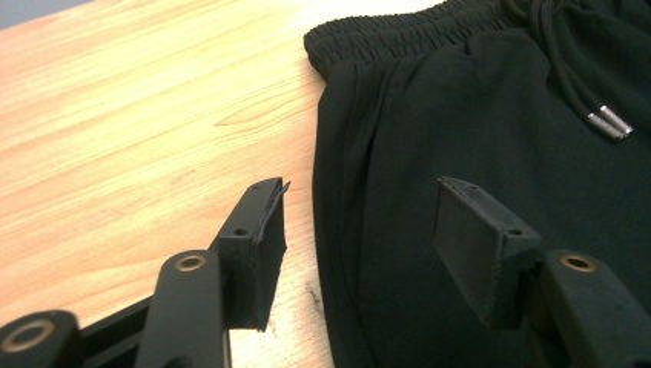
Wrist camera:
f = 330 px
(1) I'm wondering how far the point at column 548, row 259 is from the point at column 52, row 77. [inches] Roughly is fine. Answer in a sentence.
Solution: The point at column 548, row 259 lies at a distance from the point at column 52, row 77 of about 12 in.
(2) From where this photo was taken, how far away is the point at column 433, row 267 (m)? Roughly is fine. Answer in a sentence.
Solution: The point at column 433, row 267 lies at roughly 0.15 m from the camera.
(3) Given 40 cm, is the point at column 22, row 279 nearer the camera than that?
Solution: Yes.
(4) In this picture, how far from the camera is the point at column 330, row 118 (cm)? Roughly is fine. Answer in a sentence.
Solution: The point at column 330, row 118 lies at roughly 19 cm from the camera.
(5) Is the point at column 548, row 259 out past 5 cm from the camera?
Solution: Yes.
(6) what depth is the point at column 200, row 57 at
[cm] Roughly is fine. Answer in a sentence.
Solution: Along the camera's viewing axis, the point at column 200, row 57 is 23 cm out.
